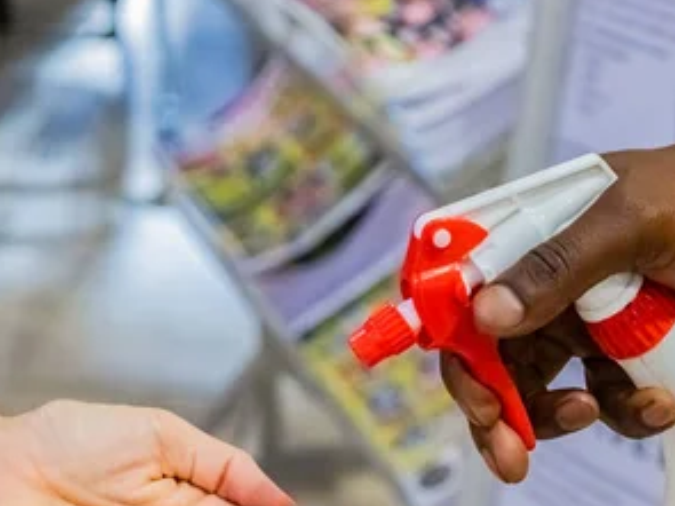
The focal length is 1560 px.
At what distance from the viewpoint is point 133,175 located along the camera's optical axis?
2784 millimetres

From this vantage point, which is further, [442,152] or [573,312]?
[442,152]

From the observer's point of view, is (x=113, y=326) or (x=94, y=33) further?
(x=94, y=33)

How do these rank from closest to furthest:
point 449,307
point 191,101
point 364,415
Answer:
point 449,307
point 364,415
point 191,101

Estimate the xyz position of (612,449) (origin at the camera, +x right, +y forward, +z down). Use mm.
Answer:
(197, 1119, 141)

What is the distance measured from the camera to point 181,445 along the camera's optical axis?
3.08 feet

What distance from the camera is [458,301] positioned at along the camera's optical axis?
67 cm

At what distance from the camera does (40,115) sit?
2989 mm

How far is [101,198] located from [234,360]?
1.89 ft

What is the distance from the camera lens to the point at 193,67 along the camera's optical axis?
10.3 feet

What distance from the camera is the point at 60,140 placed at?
2.90 meters

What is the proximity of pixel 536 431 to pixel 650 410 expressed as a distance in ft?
0.21

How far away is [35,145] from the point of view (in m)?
2.88

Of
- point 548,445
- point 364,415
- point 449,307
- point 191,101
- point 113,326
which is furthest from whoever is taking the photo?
point 191,101

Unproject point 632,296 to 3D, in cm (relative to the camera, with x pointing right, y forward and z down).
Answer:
(13, 71, 2)

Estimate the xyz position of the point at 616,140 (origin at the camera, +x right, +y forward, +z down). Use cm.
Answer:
(19, 106, -7)

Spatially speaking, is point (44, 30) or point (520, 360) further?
point (44, 30)

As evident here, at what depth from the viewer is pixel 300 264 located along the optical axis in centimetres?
169

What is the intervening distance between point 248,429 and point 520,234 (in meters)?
1.44

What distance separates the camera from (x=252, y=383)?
80.8 inches

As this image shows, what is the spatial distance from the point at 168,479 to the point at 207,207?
2.87ft

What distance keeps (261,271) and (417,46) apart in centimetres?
47

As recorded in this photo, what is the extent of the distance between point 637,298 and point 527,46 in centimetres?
45
